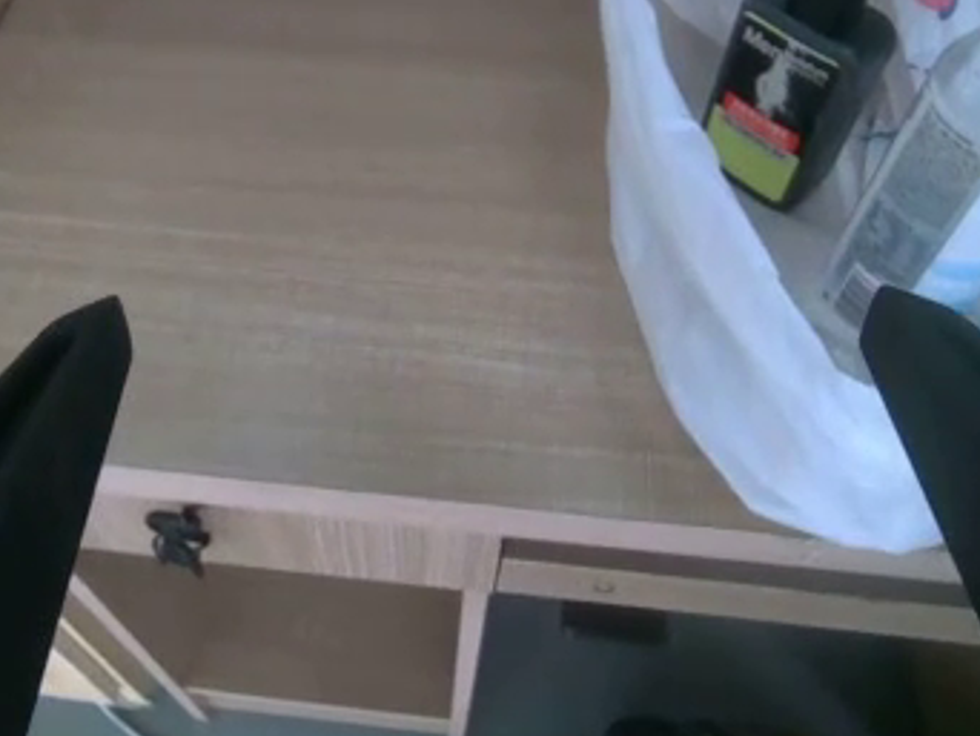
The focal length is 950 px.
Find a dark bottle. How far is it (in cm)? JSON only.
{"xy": [809, 52], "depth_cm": 41.3}
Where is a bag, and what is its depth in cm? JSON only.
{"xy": [720, 259], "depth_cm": 34.2}
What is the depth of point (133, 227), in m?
0.477
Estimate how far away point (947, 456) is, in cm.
11.1
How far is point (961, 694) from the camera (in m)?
0.964
